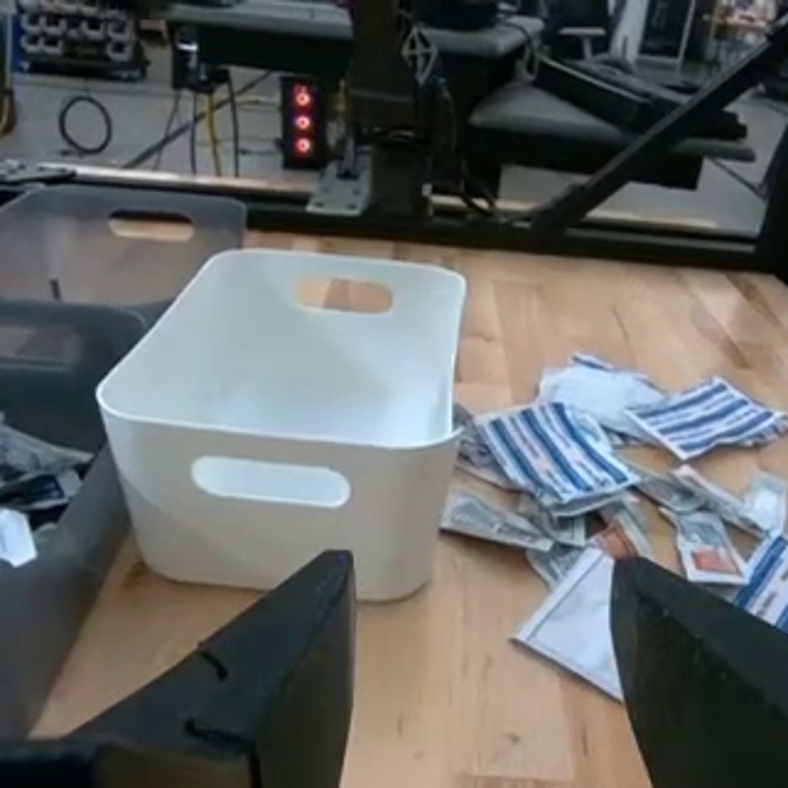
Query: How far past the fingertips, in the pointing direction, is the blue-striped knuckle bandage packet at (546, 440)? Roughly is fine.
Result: 30 cm.
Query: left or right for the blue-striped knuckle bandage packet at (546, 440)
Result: Right.
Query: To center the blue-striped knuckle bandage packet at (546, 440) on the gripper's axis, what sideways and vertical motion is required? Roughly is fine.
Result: Right by 6 cm / down by 8 cm.
